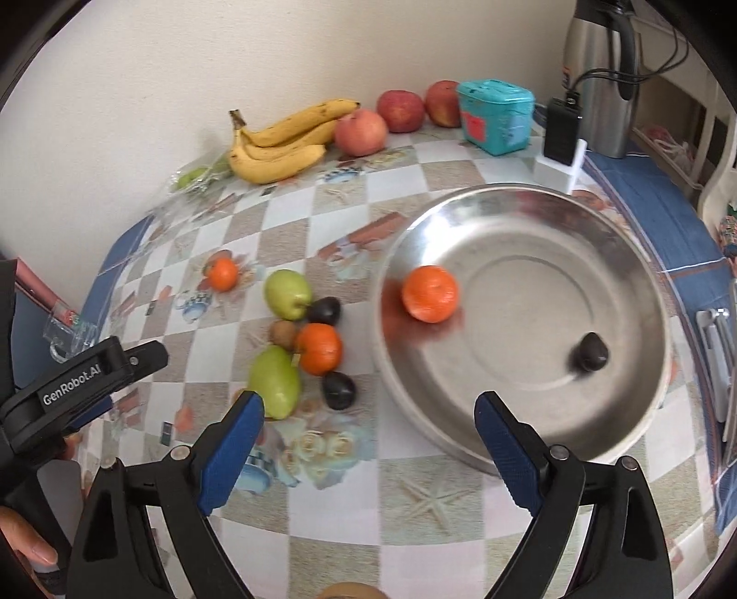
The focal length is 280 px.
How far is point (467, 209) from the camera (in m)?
0.223
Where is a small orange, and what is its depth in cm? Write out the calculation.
Pixel: (431, 288)
Edge pixels: (401, 294), (459, 294)
Apparent size = 459 - 401 = 58 px
Physical size ≈ 3.9 cm
Distance = focal length · physical size / apparent size = 280 · 3.9 / 58 = 18.8 cm
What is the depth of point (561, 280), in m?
0.191
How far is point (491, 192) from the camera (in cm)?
21.4
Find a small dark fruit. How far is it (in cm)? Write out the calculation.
Pixel: (339, 387)
Edge pixels: (334, 371), (344, 409)
Apparent size = √((344 - 334)² + (409 - 371)²) = 39 px
Physical size ≈ 2.6 cm
Distance = focal length · physical size / apparent size = 280 · 2.6 / 39 = 18.7 cm
